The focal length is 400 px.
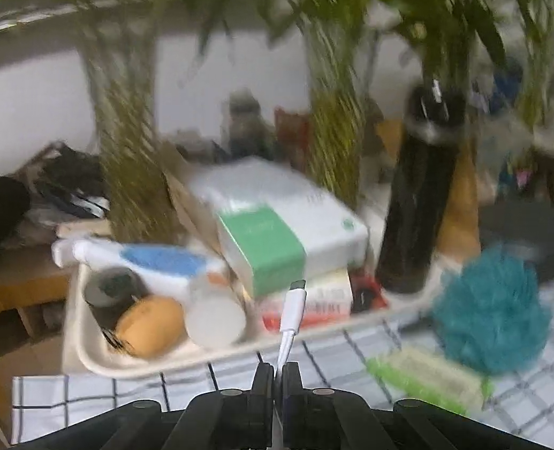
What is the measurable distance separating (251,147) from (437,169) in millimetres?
502

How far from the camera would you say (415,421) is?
75 millimetres

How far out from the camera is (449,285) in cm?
34.2

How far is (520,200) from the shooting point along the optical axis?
536 millimetres

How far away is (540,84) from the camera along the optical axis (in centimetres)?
62.1

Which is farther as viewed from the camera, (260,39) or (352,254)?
(260,39)

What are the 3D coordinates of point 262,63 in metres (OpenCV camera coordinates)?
(-0.036, -0.405, 0.934)

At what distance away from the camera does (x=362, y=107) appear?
1.561 feet

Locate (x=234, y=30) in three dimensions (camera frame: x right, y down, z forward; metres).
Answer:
(-0.102, -0.477, 0.881)

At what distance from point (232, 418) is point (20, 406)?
0.977 feet

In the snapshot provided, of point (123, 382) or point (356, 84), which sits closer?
point (123, 382)

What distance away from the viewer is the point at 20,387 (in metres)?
0.28

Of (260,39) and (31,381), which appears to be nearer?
(31,381)

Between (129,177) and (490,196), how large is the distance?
1.940 ft

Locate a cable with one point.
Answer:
(290, 316)

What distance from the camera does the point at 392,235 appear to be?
1.392 ft

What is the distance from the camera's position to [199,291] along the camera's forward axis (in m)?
0.34

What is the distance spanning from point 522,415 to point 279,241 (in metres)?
0.29
